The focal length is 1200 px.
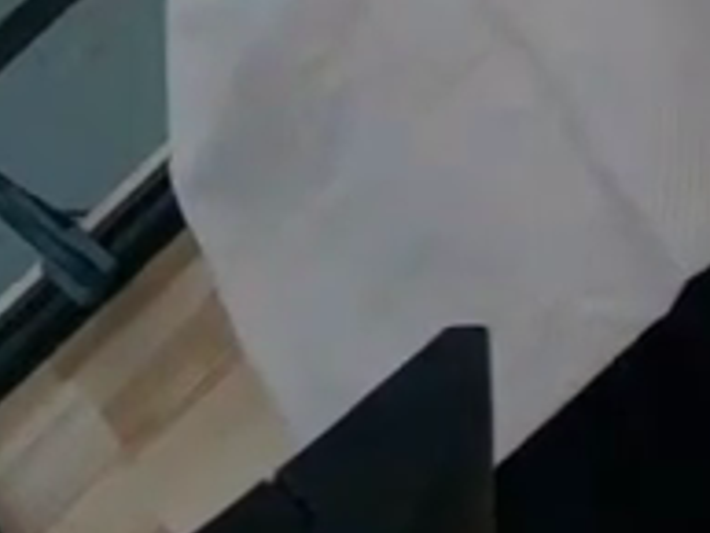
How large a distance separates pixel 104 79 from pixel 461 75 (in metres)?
1.41

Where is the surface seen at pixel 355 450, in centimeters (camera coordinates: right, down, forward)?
(0.0, 1.2, 8.2)

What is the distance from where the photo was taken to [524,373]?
263 mm

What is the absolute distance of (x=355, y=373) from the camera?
1.014ft

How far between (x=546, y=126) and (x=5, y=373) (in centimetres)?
33.2

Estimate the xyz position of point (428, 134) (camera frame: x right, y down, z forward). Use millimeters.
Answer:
(19, -32, 290)

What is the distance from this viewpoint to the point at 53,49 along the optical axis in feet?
5.51

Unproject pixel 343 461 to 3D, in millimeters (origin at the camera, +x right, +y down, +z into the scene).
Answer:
(0, 13, 80)

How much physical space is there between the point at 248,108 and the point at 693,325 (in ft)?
0.46

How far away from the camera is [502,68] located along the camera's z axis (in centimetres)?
27.6

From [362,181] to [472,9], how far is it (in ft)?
0.17

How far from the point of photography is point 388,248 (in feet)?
0.99

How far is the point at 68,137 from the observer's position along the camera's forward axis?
161.8 cm

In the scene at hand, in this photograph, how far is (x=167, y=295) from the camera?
1.714 ft

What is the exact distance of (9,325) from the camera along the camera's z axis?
1.738 feet

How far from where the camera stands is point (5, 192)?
0.55m

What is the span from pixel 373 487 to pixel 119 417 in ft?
1.47
